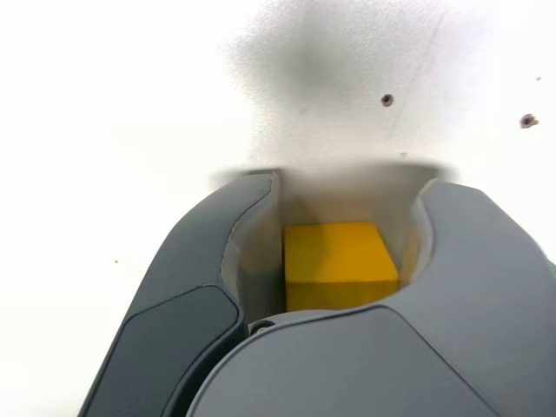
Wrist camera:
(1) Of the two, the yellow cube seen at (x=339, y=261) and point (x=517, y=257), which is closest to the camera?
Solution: point (x=517, y=257)
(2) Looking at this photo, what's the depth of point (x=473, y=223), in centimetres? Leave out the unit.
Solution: 8.1
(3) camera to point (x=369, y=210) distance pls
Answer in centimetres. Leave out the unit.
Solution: 13.7
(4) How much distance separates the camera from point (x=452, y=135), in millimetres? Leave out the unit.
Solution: 122
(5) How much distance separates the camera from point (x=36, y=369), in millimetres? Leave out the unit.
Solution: 185
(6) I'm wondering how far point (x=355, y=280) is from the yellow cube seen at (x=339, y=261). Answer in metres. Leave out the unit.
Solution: 0.010
